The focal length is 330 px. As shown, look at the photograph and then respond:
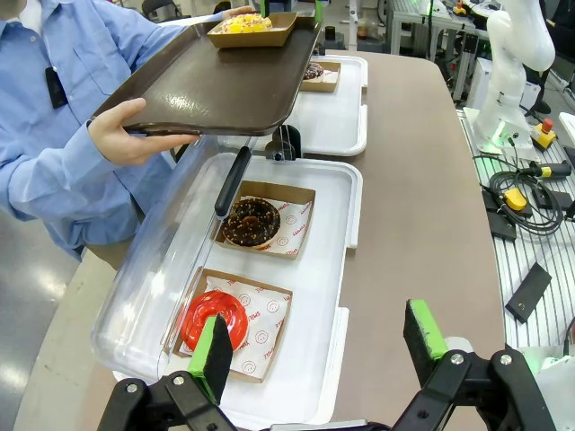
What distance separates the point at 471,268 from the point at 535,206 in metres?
0.494

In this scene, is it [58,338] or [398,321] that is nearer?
[398,321]

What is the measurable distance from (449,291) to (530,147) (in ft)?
2.519

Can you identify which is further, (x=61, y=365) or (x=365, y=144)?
(x=61, y=365)

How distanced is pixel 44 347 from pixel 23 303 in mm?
328

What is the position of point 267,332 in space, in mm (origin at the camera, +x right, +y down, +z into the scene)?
(-18, 146, 414)

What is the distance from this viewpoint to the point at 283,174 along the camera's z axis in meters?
0.601

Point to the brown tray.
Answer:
[216,80]

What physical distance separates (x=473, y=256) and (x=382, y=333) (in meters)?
0.234

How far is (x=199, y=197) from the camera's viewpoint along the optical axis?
1.844ft

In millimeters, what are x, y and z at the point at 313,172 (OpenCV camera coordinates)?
(61, -94, 609)

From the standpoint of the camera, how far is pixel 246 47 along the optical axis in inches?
20.43

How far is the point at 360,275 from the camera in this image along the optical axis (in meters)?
0.485

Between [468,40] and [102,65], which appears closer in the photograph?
[102,65]

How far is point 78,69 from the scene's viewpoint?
44.7 centimetres

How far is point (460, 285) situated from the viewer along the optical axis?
47.1cm

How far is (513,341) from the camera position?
20.84 inches

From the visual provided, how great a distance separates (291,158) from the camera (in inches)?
23.84
